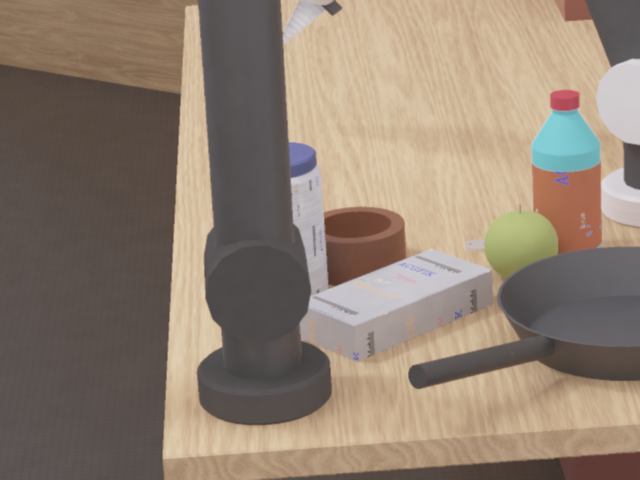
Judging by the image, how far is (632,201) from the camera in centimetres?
239.3

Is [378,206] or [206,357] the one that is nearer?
[206,357]

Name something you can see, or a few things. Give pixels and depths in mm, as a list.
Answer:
- box (396, 304): 2158 mm

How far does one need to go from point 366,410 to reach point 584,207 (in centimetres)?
39.1

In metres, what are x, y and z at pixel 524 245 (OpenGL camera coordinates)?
(0.202, -0.005, -2.251)

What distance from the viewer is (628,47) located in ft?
7.753

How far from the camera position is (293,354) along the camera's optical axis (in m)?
2.033

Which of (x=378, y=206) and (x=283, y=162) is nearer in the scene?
(x=283, y=162)

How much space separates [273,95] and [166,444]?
322mm

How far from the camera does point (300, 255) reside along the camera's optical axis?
1.997m

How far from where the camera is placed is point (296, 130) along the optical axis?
2.776 meters

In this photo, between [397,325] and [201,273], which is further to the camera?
[201,273]

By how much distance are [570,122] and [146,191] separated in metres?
2.671

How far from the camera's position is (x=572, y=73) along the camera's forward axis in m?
2.922

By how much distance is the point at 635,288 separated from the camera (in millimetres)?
2229

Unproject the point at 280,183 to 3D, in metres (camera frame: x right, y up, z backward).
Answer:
(-0.034, 0.049, -1.971)

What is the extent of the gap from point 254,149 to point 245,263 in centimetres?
10.0

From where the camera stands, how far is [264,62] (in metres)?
1.923
